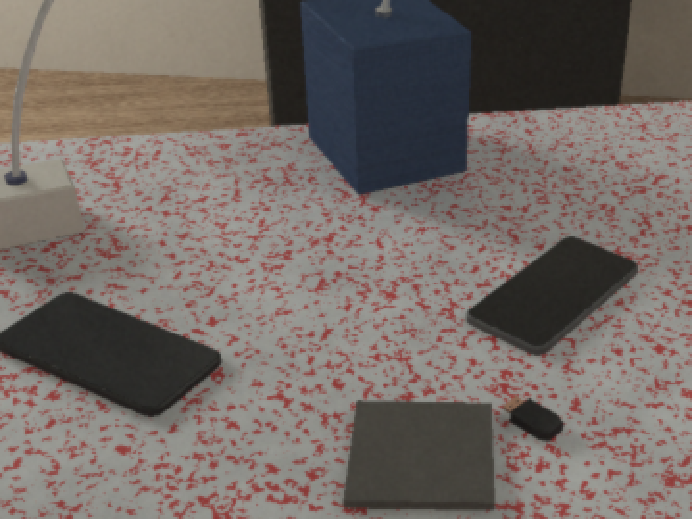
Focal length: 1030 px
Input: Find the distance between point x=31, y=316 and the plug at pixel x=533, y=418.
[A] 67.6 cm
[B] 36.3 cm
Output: B
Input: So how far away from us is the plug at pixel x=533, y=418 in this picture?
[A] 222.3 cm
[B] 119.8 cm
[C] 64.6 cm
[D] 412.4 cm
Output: C
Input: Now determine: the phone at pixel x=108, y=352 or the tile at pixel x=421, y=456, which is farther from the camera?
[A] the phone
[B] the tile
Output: A
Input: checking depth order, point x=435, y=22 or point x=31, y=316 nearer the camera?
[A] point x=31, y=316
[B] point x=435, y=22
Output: A
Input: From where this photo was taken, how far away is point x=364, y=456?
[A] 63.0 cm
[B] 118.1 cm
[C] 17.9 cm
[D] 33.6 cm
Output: A
